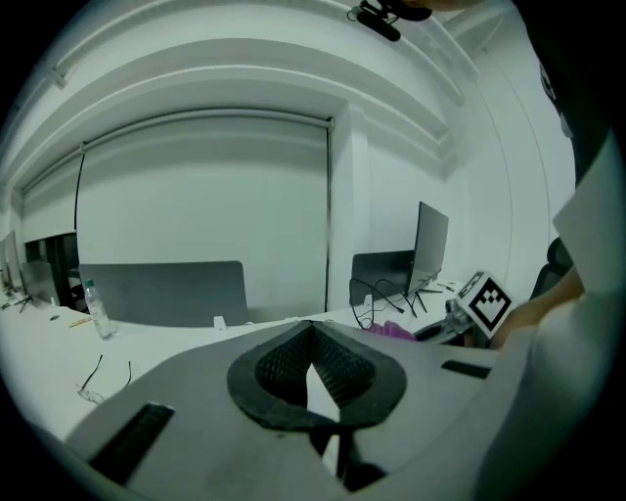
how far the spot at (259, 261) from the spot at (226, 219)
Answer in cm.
26.9
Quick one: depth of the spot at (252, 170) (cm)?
66.7
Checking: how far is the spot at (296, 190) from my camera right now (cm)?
75.2
